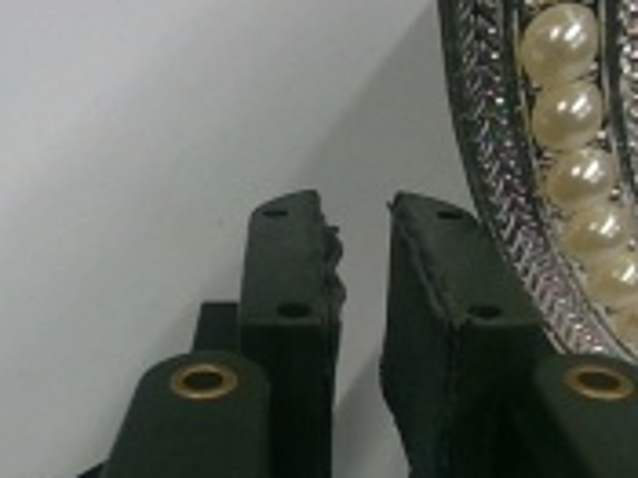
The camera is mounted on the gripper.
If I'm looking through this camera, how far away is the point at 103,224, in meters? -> 0.141 meters.
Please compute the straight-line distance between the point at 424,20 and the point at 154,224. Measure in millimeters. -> 78 millimeters.
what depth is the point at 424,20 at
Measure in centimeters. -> 17.7 centimeters.
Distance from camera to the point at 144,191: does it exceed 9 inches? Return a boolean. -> False
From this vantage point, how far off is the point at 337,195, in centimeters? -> 14.8 centimeters.
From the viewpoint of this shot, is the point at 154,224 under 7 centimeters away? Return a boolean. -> False
